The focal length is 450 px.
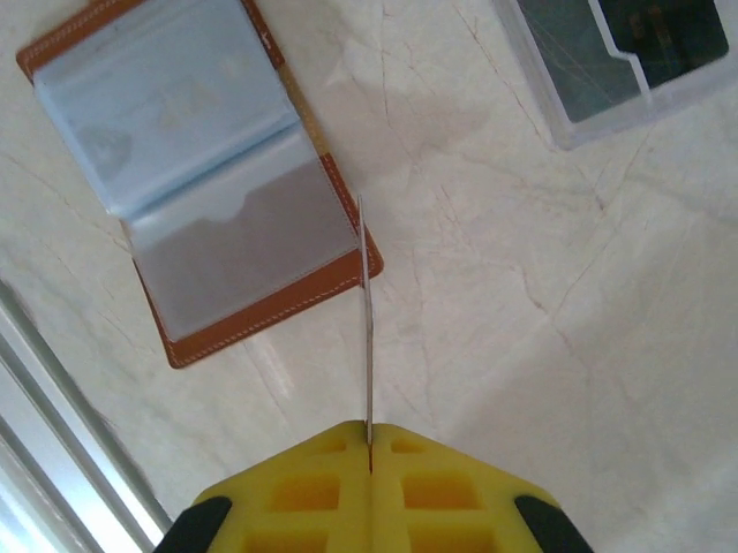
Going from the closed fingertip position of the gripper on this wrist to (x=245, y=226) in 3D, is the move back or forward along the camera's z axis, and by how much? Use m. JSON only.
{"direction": "forward", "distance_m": 0.105}

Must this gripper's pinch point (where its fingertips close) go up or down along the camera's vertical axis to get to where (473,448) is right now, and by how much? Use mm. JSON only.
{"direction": "down", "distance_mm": 57}

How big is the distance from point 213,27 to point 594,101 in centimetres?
16.3

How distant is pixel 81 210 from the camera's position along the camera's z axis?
0.707ft

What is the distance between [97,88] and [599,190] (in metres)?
0.225

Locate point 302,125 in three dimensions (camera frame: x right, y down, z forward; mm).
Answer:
(-26, -67, 197)

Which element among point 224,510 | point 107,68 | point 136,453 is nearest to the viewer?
point 224,510

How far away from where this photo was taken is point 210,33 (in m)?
0.184

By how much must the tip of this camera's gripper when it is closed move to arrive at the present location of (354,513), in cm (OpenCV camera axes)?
(-0.3, -0.4, -3.3)

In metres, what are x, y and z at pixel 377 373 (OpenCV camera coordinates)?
(0.007, 0.049, 0.233)

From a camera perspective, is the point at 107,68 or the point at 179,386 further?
the point at 179,386

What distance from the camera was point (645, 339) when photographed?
22.5cm

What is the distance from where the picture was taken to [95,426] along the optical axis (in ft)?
0.808

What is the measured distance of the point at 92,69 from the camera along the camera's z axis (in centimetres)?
18.8

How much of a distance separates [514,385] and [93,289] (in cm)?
21.9

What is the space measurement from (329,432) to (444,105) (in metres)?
0.161

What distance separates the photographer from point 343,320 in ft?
0.743

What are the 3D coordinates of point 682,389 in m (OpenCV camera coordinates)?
(0.164, 0.058, 0.231)

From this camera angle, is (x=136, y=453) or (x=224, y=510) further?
(x=136, y=453)

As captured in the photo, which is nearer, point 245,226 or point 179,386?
point 245,226

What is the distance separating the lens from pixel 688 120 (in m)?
0.198

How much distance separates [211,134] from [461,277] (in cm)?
13.0

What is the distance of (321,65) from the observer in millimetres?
197

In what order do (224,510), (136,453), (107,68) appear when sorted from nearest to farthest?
(224,510) → (107,68) → (136,453)

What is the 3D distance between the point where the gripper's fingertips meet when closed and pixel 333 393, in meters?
0.147

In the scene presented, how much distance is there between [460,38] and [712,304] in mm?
175

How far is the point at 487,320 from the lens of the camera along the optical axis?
224mm
